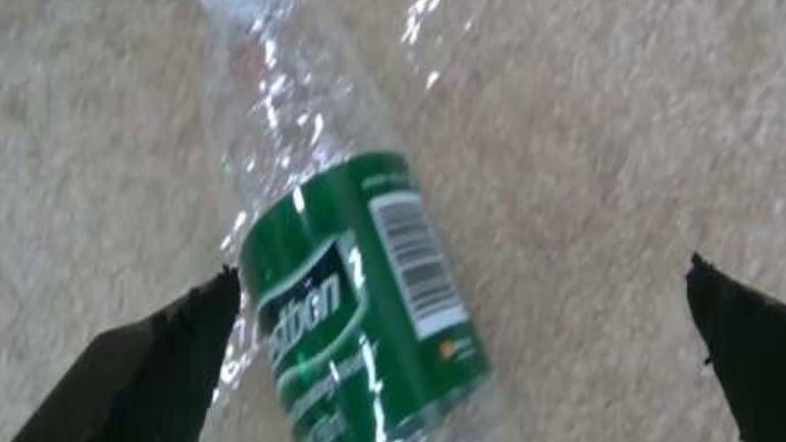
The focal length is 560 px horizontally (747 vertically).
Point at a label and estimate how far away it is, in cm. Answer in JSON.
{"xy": [366, 331], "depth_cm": 14.0}
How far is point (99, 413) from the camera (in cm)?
7.9
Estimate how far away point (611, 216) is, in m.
0.208
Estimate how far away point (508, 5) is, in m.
0.217
